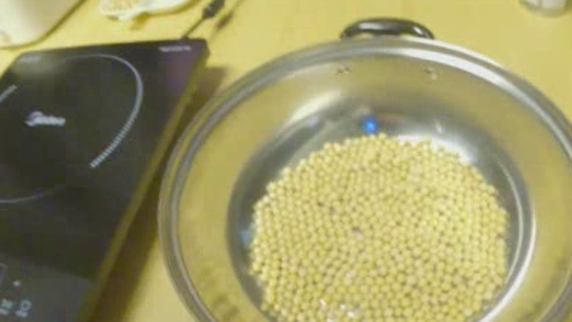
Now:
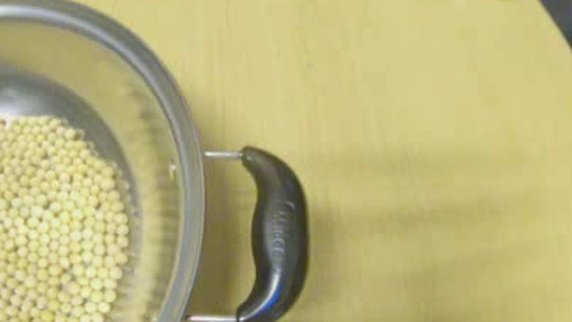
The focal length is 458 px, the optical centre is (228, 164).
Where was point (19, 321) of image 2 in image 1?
[432, 289]
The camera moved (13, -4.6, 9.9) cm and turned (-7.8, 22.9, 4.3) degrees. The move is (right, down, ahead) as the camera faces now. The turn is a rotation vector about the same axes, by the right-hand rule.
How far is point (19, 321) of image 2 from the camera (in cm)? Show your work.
In image 1: (432, 289)
Lens distortion: too large to triangulate
Estimated depth ≈ 20.9 cm
